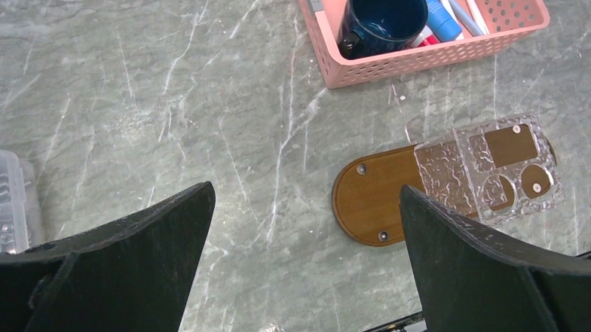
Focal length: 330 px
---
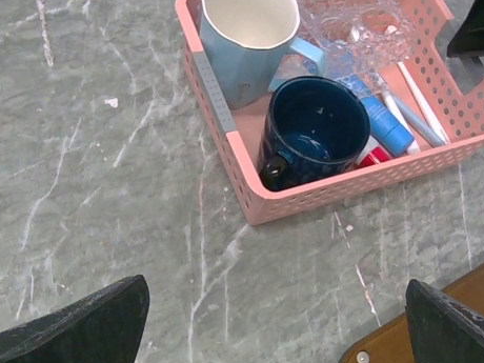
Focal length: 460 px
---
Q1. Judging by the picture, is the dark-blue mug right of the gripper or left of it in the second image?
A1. right

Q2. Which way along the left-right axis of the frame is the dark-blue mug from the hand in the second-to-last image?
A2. right

